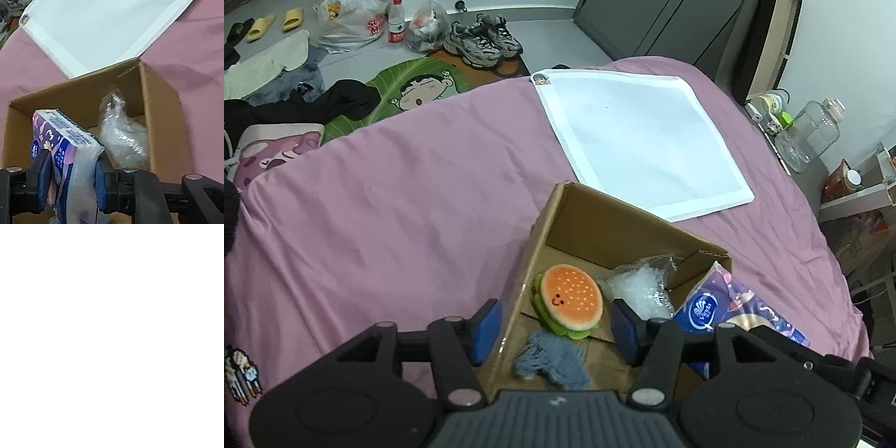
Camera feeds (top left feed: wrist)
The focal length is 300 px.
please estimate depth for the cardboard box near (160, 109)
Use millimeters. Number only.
232

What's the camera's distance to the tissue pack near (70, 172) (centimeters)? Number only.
12.0

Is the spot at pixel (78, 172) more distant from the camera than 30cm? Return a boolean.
False

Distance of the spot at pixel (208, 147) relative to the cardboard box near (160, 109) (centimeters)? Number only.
7.8

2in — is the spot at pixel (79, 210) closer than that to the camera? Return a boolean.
False

